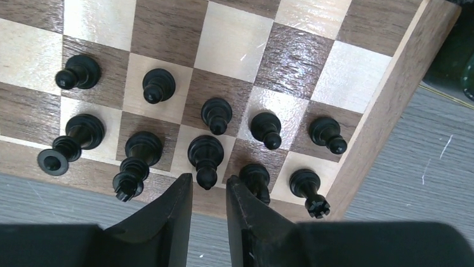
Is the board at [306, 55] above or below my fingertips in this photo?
The board at [306, 55] appears above the fingertips in the photo.

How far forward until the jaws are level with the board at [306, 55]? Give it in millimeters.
The board at [306, 55]: 35 mm.

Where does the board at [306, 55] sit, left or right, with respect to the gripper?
I'm going with right.

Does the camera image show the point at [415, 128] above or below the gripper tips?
The point at [415, 128] appears above the gripper tips in the camera image.

